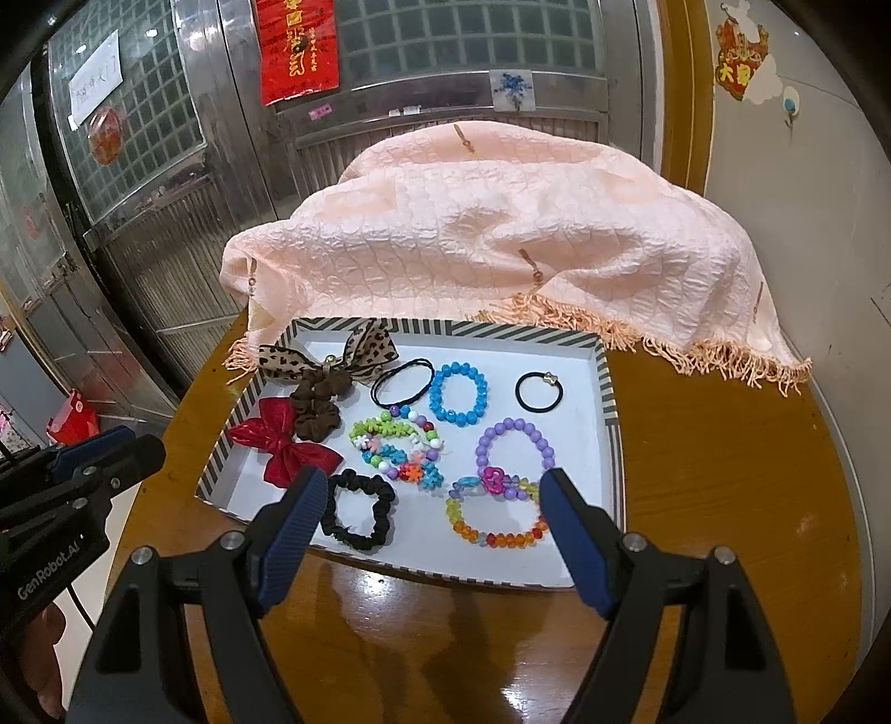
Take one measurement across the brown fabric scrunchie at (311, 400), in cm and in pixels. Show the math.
Real size ≈ 4.7 cm
Opposite edges: (290, 394), (339, 409)
Apparent size = sqrt((339 - 290)^2 + (409 - 394)^2) = 51 px
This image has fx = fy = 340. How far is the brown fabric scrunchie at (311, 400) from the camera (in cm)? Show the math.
Distance = focal length * real size / apparent size = 340 * 4.7 / 51 = 31.3 cm
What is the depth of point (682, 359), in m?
0.299
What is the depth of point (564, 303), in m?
0.364
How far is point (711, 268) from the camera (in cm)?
25.0
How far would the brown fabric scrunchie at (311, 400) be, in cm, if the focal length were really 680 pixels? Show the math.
Distance = focal length * real size / apparent size = 680 * 4.7 / 51 = 62.7 cm
